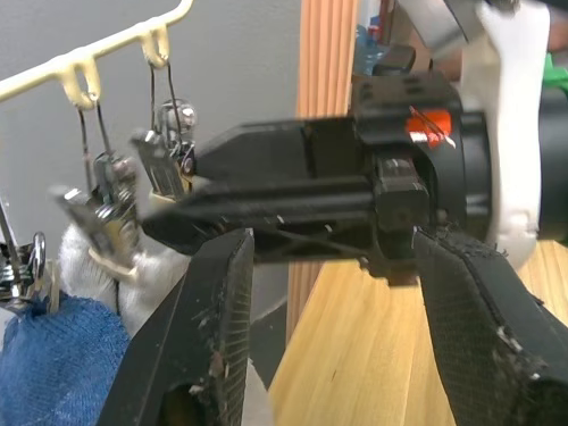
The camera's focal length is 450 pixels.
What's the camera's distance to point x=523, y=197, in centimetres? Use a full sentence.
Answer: The camera is separated from point x=523, y=197 by 11.3 centimetres.
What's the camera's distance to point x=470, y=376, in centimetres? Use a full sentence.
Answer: The camera is separated from point x=470, y=376 by 7.3 centimetres.
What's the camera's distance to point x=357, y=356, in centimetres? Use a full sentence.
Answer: The camera is separated from point x=357, y=356 by 37.0 centimetres.
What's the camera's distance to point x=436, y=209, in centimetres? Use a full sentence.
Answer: The camera is separated from point x=436, y=209 by 11.8 centimetres.
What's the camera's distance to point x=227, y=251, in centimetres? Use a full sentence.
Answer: The camera is separated from point x=227, y=251 by 8.5 centimetres.
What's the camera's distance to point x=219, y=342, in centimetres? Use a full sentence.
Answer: The camera is separated from point x=219, y=342 by 6.5 centimetres.
